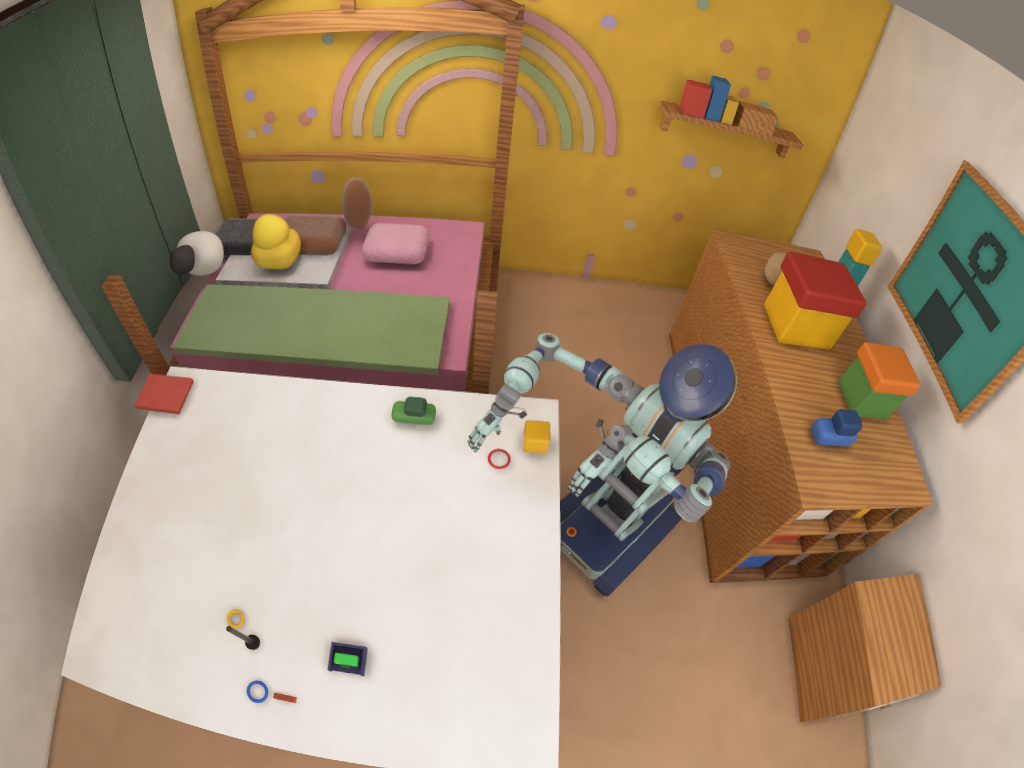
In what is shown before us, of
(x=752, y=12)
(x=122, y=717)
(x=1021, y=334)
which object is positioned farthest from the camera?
(x=752, y=12)

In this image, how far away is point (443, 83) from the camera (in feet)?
9.250

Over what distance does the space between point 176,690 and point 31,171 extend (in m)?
2.152

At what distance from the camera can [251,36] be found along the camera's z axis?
2.351 m

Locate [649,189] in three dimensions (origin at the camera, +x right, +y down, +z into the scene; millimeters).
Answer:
(928, -1313, 3354)

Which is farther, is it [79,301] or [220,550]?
[79,301]

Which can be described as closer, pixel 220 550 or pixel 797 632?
pixel 220 550

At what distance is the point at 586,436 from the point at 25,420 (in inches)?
119.48

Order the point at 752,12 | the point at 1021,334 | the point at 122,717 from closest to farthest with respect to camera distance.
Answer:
the point at 1021,334 < the point at 122,717 < the point at 752,12

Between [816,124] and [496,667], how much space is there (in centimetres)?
354.5

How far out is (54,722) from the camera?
5.392 ft

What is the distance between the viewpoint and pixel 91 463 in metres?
2.281

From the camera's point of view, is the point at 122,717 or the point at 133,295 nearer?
the point at 122,717

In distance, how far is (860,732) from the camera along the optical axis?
202.8cm

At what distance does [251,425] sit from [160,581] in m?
0.760

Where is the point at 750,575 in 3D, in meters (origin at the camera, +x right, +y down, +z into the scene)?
(1.300, 1.044, 2.579)

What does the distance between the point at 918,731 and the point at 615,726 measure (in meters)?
1.566

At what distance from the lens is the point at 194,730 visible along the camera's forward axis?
6.045 ft

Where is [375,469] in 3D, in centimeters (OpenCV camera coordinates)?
(-52.9, 33.1, 200.0)

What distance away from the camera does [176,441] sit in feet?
6.445

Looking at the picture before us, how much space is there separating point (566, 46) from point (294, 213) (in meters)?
2.247

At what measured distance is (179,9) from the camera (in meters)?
2.258

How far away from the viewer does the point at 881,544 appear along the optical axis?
2335mm
